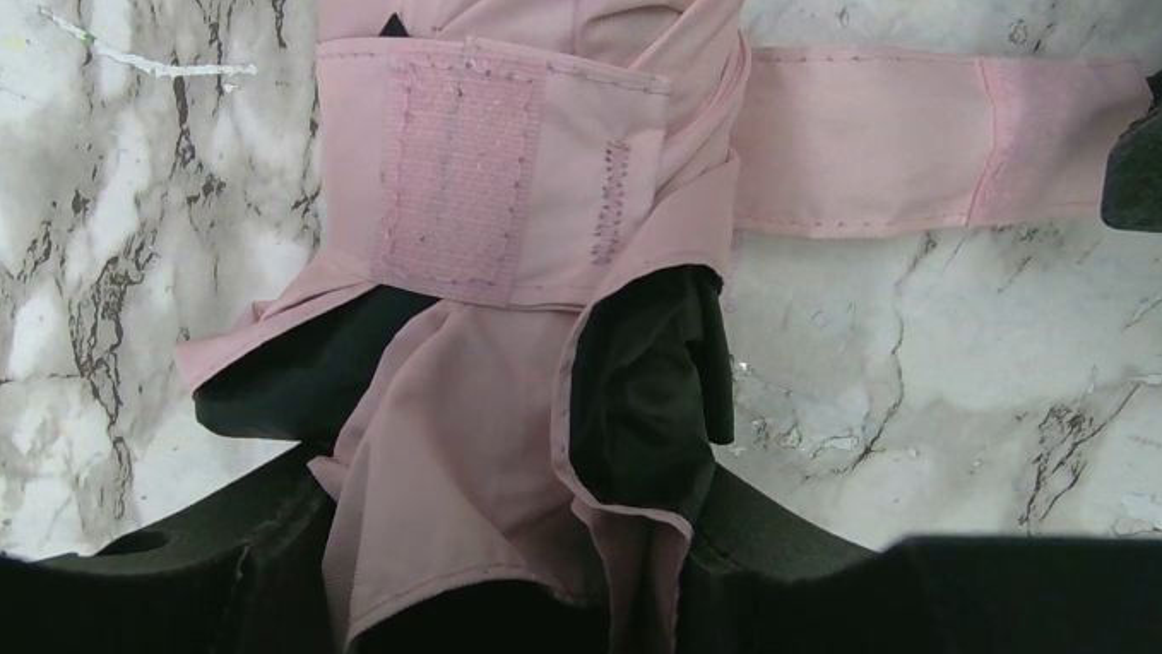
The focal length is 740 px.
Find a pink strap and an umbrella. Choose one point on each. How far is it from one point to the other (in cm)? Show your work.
Pink strap: at (892, 141), depth ≈ 13.0 cm
Umbrella: at (565, 127), depth ≈ 8.6 cm
Offset in the image plane ≈ 6.0 cm
Depth offset = 13.0 − 8.6 = 4.4 cm
Total distance = √(offset in the image plane² + depth offset²) = √(6.0² + 4.4²) = 7.4 cm
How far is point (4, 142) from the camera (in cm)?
14.8
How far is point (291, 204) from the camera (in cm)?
14.7
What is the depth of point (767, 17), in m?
0.132
